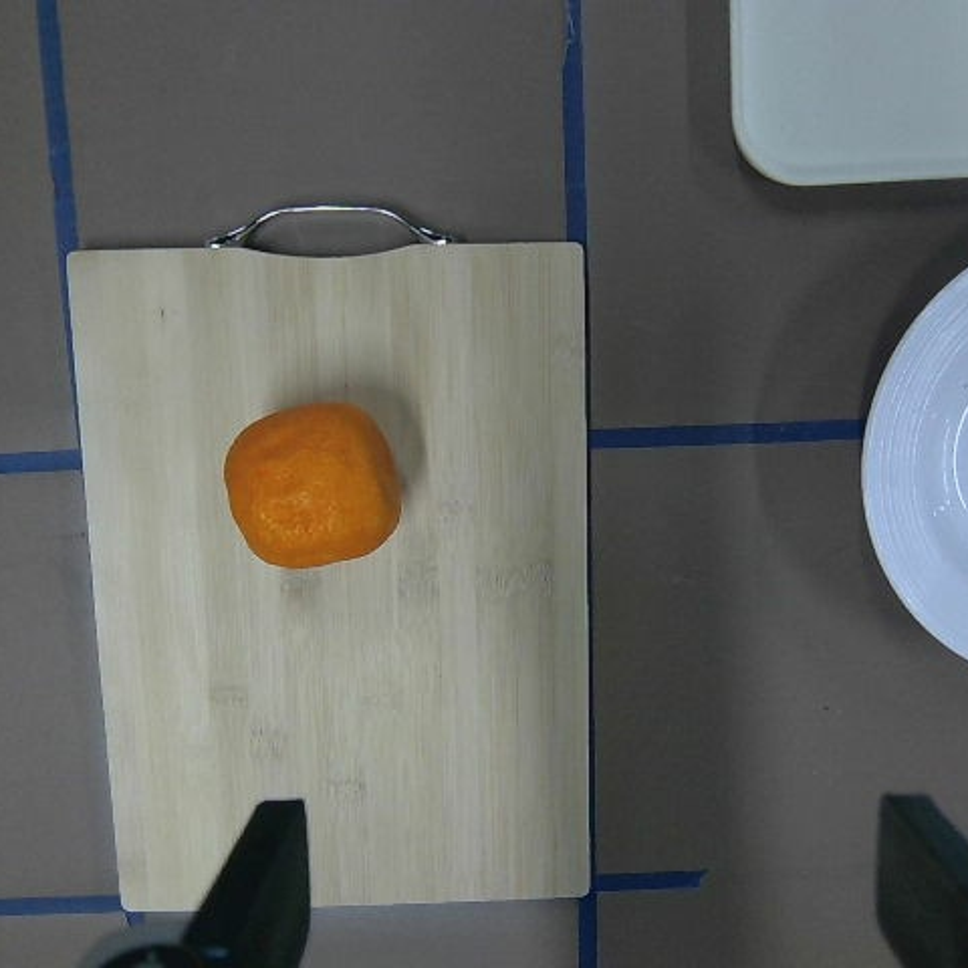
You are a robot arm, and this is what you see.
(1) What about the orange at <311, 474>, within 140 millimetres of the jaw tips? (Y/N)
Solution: N
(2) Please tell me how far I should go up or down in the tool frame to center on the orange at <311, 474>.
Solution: 38 millimetres up
